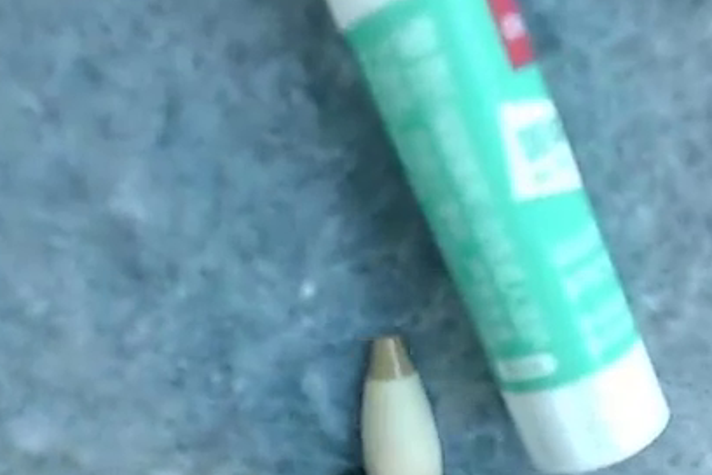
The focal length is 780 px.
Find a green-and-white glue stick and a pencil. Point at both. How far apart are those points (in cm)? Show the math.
Green-and-white glue stick: pixel (482, 178), depth ~ 9.0 cm
Pencil: pixel (397, 407), depth ~ 10.9 cm
Difference across the image ~ 3.0 cm
Depth difference = 10.9 - 9.0 = 1.9 cm
Straight-line distance = sqrt(difference across the image**2 + depth difference**2) = sqrt(3.0**2 + 1.9**2) = 3.6 cm
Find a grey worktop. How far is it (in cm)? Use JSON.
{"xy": [89, 196], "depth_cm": 10.3}
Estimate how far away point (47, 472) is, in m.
0.114
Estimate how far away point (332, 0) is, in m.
0.090
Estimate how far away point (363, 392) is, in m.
0.113
